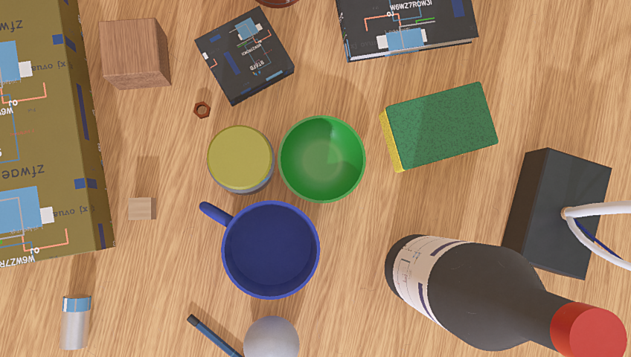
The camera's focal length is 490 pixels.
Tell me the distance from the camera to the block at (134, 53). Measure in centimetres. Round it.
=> 47cm
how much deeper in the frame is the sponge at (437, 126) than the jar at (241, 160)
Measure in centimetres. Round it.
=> 8cm
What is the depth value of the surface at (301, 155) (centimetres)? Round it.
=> 53cm
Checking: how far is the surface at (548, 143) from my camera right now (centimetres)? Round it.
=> 56cm
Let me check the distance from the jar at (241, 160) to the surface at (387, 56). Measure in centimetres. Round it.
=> 22cm
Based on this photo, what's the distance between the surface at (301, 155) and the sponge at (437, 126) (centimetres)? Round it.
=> 15cm
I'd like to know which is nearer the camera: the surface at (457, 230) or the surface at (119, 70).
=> the surface at (119, 70)
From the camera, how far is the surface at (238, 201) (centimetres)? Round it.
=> 53cm
